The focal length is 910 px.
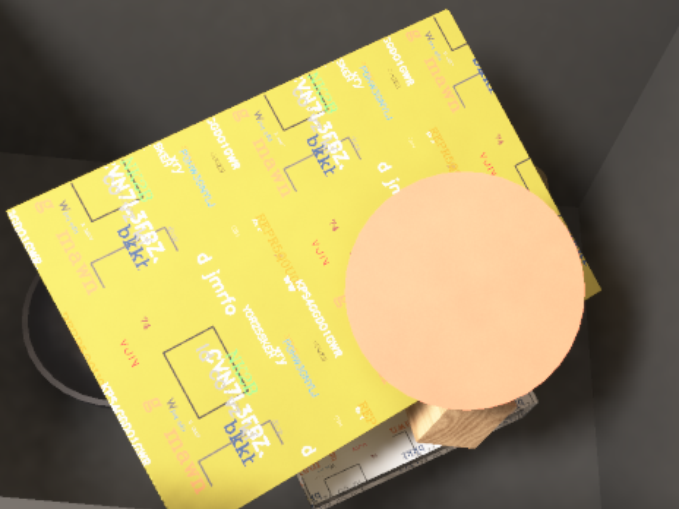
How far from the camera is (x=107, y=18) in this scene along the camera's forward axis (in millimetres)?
471

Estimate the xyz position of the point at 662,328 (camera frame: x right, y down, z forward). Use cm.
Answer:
(15.2, 3.5, 43.2)

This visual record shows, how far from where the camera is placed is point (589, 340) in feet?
1.767

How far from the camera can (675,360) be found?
413mm

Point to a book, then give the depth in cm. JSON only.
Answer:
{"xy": [259, 261], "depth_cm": 36.9}

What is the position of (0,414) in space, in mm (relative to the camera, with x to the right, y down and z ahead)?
(-184, 87, 488)

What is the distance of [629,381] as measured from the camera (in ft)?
1.528

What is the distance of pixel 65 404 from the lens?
0.493m

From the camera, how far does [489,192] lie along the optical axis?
1.226ft

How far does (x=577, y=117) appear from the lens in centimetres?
51.4

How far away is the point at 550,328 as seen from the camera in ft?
1.210

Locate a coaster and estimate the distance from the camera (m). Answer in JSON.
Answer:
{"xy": [464, 290], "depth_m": 0.370}
